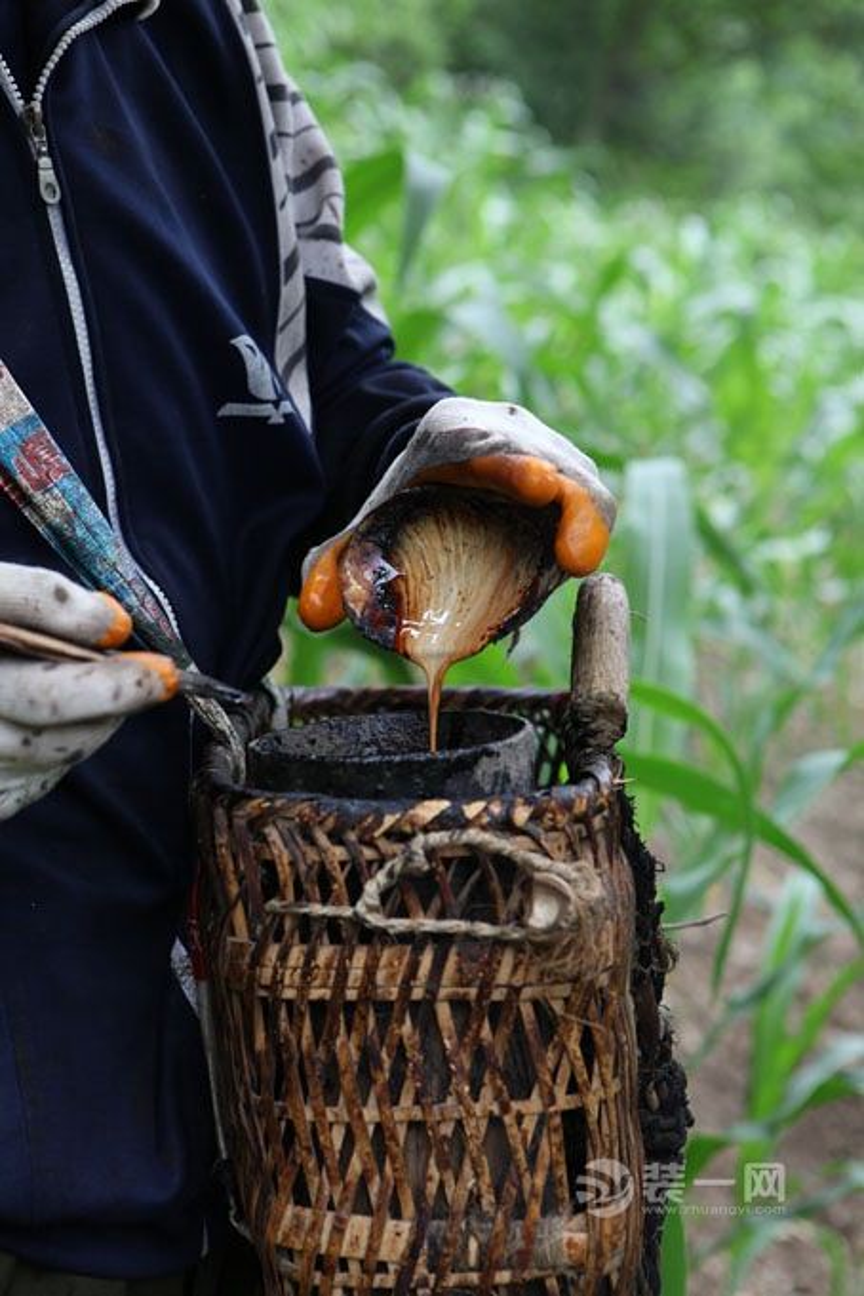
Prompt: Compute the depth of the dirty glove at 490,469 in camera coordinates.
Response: The dirty glove at 490,469 has a depth from the camera of 50.2 inches.

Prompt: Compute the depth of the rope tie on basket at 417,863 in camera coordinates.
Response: The rope tie on basket at 417,863 has a depth from the camera of 45.7 inches.

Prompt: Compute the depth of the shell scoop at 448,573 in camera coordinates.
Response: The shell scoop at 448,573 has a depth from the camera of 52.9 inches.

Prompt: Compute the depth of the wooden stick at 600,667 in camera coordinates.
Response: The wooden stick at 600,667 has a depth from the camera of 52.8 inches.

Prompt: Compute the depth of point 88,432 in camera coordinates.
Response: Point 88,432 has a depth from the camera of 50.7 inches.

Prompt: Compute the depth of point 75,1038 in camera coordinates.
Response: Point 75,1038 has a depth from the camera of 49.2 inches.

